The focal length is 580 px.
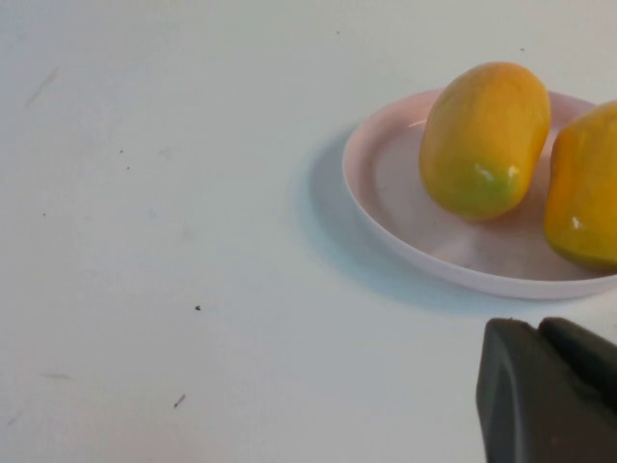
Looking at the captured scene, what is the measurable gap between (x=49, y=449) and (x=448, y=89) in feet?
0.865

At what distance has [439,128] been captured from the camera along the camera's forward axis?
0.307 m

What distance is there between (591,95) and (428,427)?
1.033 ft

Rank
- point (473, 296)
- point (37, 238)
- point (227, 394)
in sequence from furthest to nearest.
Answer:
point (37, 238), point (473, 296), point (227, 394)

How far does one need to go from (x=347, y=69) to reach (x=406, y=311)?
0.261 meters

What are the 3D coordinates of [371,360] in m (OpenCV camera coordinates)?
(0.030, 0.052, 0.262)

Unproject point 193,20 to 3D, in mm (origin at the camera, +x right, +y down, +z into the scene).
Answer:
(-106, -212, 557)

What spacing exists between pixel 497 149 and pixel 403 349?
0.105 metres

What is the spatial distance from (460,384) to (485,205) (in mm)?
89

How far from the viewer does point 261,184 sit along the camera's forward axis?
36.2 cm

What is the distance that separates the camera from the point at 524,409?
78 millimetres

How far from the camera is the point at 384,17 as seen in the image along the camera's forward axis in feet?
1.819

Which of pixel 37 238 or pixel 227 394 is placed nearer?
pixel 227 394

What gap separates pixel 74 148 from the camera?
1.301ft

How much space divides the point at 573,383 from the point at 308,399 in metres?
0.173

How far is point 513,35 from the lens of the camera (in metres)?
0.519

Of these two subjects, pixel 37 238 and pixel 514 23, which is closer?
pixel 37 238

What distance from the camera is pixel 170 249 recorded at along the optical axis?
1.047 ft

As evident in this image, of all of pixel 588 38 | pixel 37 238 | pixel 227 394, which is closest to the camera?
pixel 227 394

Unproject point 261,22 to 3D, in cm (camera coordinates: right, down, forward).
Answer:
(-4.1, -20.8, 55.2)

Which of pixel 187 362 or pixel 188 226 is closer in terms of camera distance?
pixel 187 362

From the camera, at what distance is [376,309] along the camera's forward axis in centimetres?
28.5

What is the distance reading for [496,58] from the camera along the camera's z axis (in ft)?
1.591
